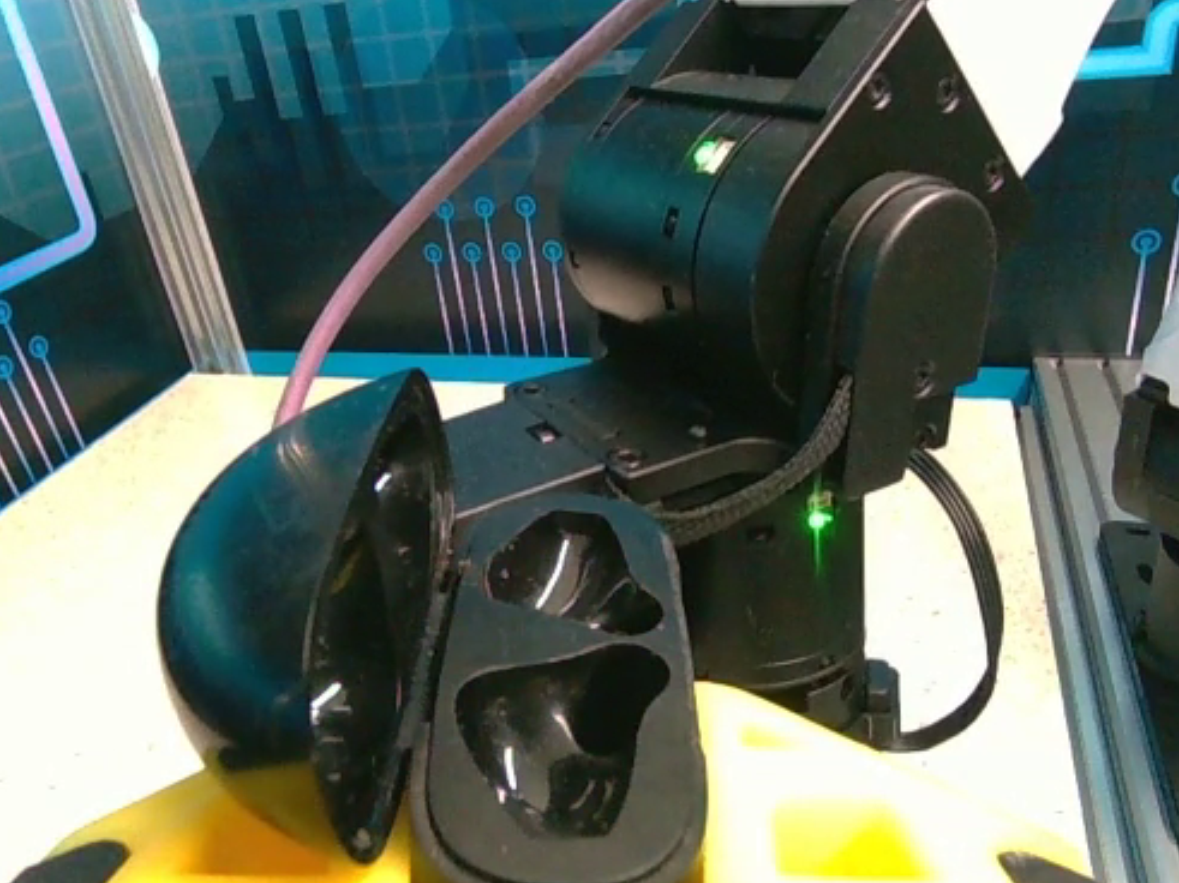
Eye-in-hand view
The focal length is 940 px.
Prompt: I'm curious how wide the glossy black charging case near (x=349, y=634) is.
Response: Just about 4.1 centimetres.

